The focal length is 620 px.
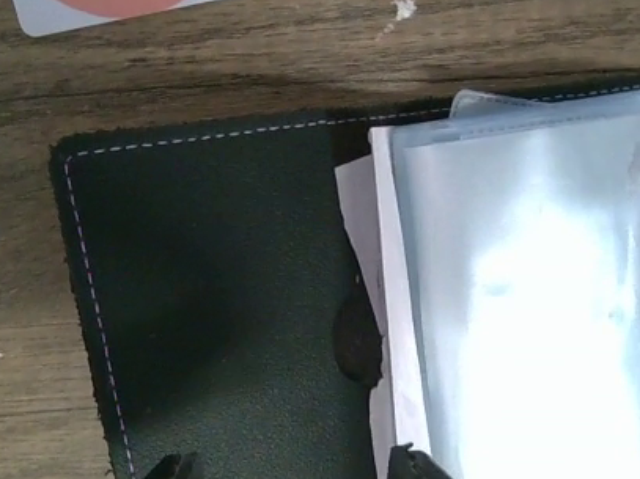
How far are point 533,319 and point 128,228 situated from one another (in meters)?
0.097

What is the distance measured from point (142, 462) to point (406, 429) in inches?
2.65

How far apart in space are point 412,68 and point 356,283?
0.054 m

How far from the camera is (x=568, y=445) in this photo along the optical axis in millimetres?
151

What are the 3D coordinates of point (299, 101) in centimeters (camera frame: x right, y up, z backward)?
(-0.5, 3.3, -14.8)

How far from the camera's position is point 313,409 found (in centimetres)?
15.7

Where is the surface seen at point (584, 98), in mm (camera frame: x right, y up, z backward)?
(63, 34, -151)

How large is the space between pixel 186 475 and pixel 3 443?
91mm

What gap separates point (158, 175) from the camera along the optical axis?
141 mm

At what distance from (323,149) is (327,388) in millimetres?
60

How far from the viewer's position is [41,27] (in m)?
0.136

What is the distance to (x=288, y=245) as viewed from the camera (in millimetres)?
149

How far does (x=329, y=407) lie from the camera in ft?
0.517

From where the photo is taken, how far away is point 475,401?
0.149 metres

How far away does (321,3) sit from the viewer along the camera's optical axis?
0.145 meters

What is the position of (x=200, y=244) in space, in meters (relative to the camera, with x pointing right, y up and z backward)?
(-0.028, -0.001, -0.145)

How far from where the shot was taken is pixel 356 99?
0.150m
